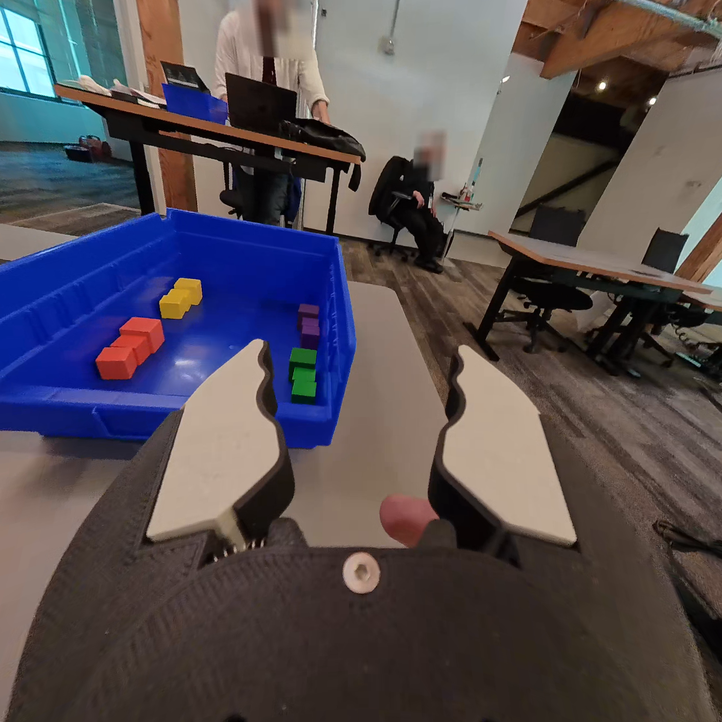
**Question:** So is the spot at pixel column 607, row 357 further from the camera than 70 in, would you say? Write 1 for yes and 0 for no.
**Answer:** 1

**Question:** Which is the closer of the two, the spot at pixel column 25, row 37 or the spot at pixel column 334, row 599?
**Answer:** The spot at pixel column 334, row 599.

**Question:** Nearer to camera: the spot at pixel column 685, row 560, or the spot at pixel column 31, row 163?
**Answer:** The spot at pixel column 685, row 560.

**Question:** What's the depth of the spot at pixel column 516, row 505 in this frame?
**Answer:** 2.5 in.

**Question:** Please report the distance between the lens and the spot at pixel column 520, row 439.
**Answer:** 3.2 in.

